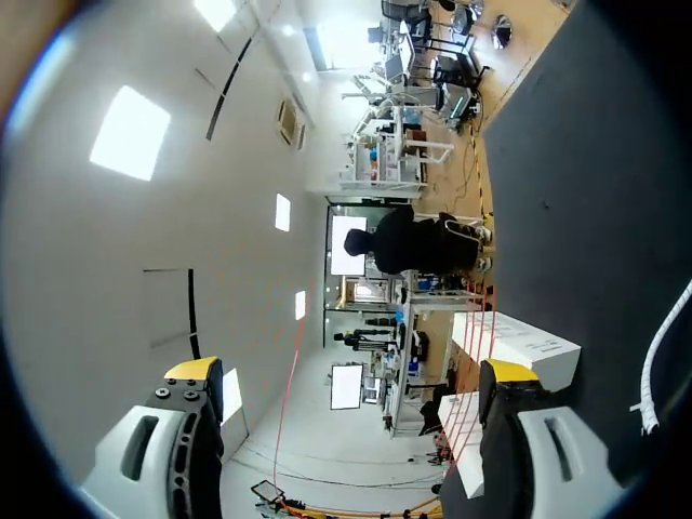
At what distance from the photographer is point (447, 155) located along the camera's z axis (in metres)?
2.73

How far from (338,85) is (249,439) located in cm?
745.2

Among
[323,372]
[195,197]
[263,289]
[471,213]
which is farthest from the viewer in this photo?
[323,372]

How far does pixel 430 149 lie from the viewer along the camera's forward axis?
3.55m

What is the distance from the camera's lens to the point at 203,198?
178.5 cm

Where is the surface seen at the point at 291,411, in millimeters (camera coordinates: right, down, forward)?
(-1010, 2465, 3160)

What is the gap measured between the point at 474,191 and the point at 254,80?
3095mm

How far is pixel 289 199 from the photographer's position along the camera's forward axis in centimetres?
400.5

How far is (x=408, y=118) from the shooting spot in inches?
169.89

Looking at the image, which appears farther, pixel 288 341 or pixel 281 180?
pixel 288 341

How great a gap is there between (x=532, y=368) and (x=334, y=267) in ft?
7.29

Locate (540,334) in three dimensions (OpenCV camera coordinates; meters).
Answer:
(0.295, 0.110, 0.253)

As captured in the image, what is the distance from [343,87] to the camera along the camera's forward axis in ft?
14.74

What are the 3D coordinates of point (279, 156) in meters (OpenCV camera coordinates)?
(-1.199, -1.803, 3.359)

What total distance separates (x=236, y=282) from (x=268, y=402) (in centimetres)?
222.4

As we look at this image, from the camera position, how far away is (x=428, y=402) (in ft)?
5.48

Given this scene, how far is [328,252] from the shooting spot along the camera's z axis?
6508mm

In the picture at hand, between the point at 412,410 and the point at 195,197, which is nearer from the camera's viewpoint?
the point at 195,197

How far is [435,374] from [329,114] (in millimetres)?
5819

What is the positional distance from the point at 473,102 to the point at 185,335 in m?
3.56

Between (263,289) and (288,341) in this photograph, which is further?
(288,341)

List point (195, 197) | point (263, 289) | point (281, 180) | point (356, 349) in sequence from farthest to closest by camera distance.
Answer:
1. point (356, 349)
2. point (281, 180)
3. point (263, 289)
4. point (195, 197)

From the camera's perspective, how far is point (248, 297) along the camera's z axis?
2.78 m
